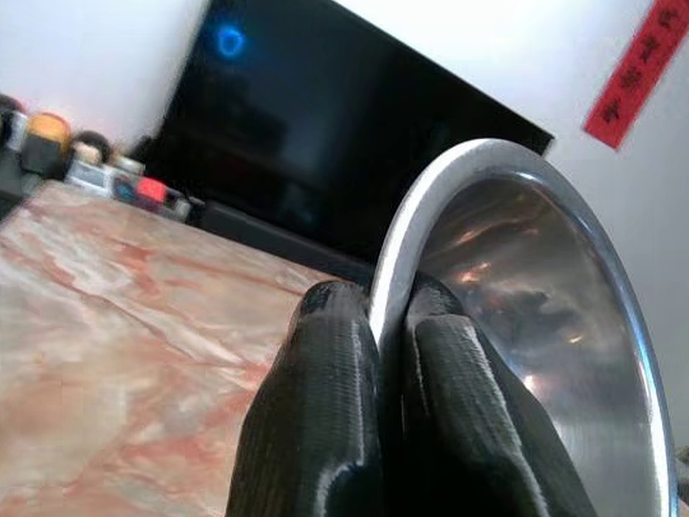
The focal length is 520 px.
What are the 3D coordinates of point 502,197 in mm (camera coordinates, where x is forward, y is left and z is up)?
(139, -42, 16)

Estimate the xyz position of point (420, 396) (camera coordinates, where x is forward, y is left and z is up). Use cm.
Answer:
(6.8, -1.0, -1.8)

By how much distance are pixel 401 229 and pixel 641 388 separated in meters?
0.122

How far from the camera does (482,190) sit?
12.9 cm

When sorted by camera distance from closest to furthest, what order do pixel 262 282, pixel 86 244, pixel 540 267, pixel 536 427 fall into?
pixel 536 427
pixel 540 267
pixel 86 244
pixel 262 282

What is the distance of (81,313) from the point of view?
44.8cm

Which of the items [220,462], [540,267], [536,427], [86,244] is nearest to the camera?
[536,427]

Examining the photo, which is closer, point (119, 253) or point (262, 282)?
point (119, 253)

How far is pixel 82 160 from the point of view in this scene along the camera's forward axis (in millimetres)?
1264

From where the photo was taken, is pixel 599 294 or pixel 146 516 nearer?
pixel 599 294

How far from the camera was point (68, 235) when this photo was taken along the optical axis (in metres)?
0.583

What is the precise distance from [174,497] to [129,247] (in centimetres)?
39.4

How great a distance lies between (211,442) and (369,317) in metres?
0.331

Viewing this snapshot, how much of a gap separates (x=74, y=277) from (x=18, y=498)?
277mm

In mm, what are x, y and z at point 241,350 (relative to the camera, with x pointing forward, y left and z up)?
(519, 103, -93)

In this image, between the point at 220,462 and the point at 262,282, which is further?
the point at 262,282

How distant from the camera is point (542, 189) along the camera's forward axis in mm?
144

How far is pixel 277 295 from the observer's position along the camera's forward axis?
71.7cm

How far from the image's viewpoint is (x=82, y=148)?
1.265 meters

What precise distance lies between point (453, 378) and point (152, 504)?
11.53 inches

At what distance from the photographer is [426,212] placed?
0.097 metres

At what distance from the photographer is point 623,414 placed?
16.7cm

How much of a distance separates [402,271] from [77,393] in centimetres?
34.2
